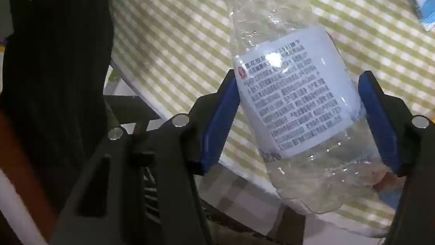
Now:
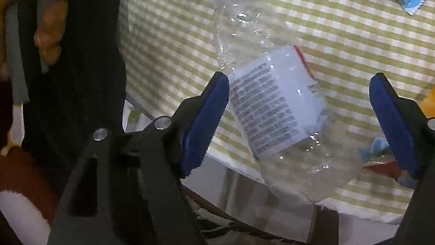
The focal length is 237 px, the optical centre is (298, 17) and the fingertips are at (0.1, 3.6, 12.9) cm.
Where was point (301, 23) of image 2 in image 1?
[312, 17]
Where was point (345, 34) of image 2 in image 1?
[357, 37]
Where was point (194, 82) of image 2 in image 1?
[185, 59]
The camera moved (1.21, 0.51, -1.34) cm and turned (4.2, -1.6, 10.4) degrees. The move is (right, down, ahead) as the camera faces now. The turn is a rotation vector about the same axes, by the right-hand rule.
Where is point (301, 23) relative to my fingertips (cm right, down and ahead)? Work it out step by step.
In image 1: (312, 17)
Lens distortion: small
With the camera's turn undone = (312, 17) rotated by (-4.2, 1.6, -10.4) degrees = (320, 31)
Parallax in x = 320 - 301 = 19 px
Pixels from centre = 320 - 298 = 22 px
Depth = (focal length * move right - pixels from centre * move ahead) / parallax = (237 * 1.21 - 22 * (-1.34)) / 19 = (286.77 - (-29.48)) / 19 = 316.25 / 19 = 16.6 cm
Right of the camera = (x - centre x) * depth / focal length = (301 - 298) * 16.6 / 237 = 0.2 cm
Down from the camera = (y - centre y) * depth / focal length = (23 - 17) * 16.6 / 237 = 0.4 cm
From the fingertips = (right, down, depth) - fingertips = (0.2, 0.4, 16.6) - (0.1, 3.6, 12.9) = (0.1, -3.2, 3.7) cm
Is that point where the fingertips would close? no
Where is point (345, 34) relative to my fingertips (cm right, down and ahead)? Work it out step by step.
In image 1: (357, 37)
Lens distortion: small
With the camera's turn undone = (357, 37) rotated by (-4.2, 1.6, -10.4) degrees = (369, 43)
Parallax in x = 369 - 345 = 24 px
Pixels from centre = 369 - 298 = 71 px
Depth = (focal length * move right - pixels from centre * move ahead) / parallax = (237 * 1.21 - 71 * (-1.34)) / 24 = (286.77 - (-95.14)) / 24 = 381.91 / 24 = 15.9 cm
Right of the camera = (x - centre x) * depth / focal length = (345 - 298) * 15.9 / 237 = 3.2 cm
Down from the camera = (y - centre y) * depth / focal length = (34 - 17) * 15.9 / 237 = 1.1 cm
From the fingertips = (right, down, depth) - fingertips = (3.2, 1.1, 15.9) - (0.1, 3.6, 12.9) = (3.1, -2.5, 3.0) cm
Is that point where the fingertips would close? no
